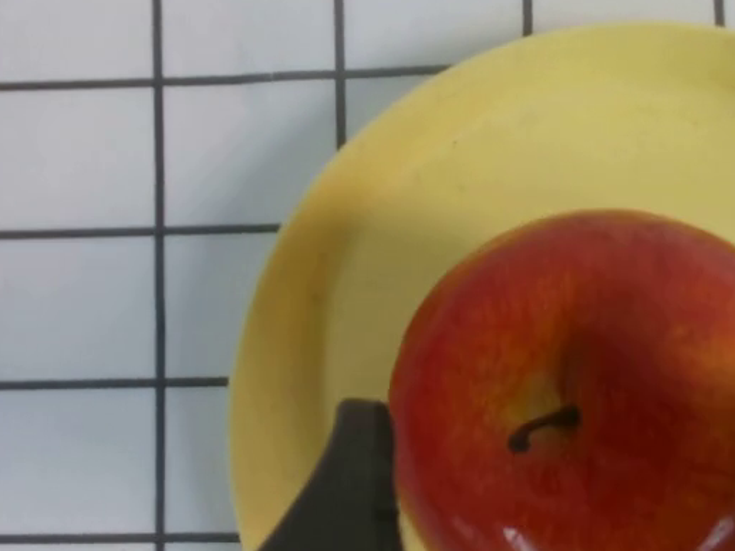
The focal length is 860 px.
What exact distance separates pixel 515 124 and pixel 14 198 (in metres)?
0.132

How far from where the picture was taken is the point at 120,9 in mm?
230

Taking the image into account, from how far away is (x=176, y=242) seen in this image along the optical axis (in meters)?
0.224

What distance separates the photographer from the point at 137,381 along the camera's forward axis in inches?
8.69

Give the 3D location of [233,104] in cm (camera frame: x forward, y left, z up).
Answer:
(22.7, 3.5, 4.5)

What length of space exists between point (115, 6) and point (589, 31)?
0.402ft

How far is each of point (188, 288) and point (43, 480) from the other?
0.062m

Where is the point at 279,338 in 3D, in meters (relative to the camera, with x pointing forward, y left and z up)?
(0.208, 0.022, -0.015)

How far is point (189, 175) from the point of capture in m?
0.225

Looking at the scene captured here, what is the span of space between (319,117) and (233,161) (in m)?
0.025

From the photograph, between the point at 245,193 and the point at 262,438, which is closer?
the point at 262,438

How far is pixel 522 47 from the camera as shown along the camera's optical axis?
0.204 m

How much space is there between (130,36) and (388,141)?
7.9 cm

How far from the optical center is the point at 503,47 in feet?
0.667

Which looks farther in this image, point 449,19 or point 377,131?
point 449,19

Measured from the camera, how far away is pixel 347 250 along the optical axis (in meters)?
0.217

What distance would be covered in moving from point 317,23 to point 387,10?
0.019 meters

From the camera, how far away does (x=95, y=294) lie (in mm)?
223

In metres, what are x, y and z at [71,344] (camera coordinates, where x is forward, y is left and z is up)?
(0.222, 0.077, -0.018)

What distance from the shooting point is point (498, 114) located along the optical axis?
216 millimetres
